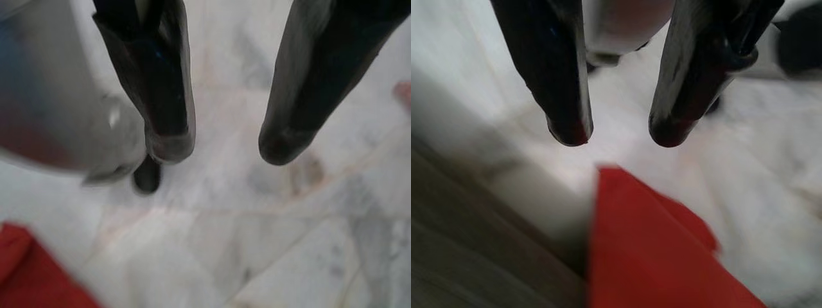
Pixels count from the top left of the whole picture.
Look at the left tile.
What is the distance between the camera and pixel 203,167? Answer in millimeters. 605 mm
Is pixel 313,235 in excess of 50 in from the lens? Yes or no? no
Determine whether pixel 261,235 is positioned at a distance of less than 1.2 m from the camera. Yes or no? yes
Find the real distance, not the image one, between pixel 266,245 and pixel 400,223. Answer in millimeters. 353 mm
